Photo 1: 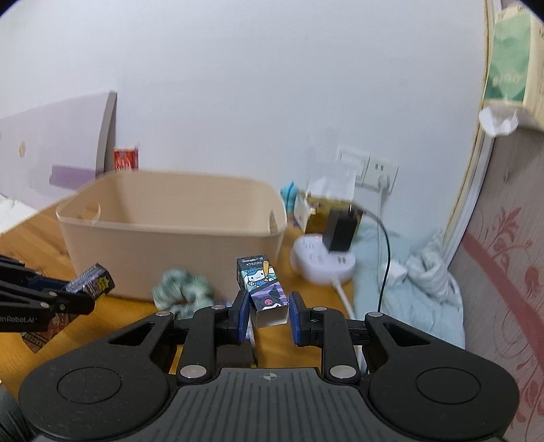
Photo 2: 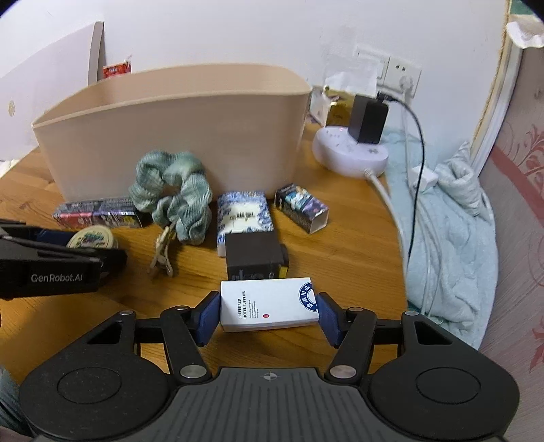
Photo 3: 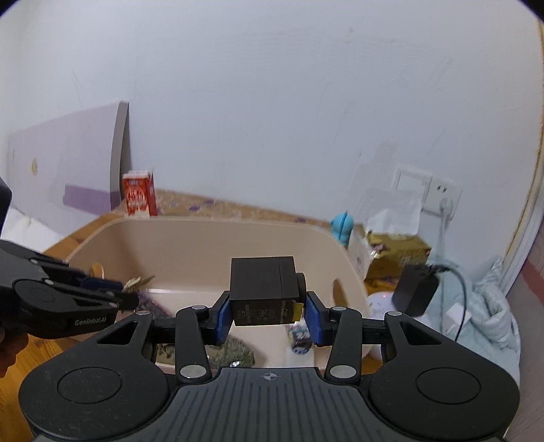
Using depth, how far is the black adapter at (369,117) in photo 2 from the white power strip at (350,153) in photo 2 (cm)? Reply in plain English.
The distance is about 6.5cm.
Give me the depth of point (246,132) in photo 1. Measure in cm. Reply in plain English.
The camera is 68.0cm from point (246,132) in photo 1.
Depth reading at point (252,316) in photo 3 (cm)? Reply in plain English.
13.0cm or so.
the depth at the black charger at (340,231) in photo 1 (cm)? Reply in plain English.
It's 40.8cm away.
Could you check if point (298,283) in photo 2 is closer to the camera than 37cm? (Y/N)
Y.
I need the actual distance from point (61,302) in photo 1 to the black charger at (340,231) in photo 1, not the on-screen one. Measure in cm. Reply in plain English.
~38.8cm
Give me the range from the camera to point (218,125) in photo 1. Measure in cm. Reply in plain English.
I'd estimate 68.6cm.
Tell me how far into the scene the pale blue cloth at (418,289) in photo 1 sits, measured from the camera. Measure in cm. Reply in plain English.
52.4cm from the camera.
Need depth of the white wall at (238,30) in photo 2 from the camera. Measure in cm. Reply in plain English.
Somewhere near 48.5cm.
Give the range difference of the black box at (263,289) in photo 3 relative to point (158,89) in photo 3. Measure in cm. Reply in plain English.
Depth difference is -46.3cm.
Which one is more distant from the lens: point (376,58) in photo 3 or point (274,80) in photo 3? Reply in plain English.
point (274,80) in photo 3
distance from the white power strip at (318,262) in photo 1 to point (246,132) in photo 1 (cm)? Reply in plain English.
My estimate is 46.5cm.
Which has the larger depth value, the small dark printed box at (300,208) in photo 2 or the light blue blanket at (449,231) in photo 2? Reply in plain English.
The light blue blanket is farther.
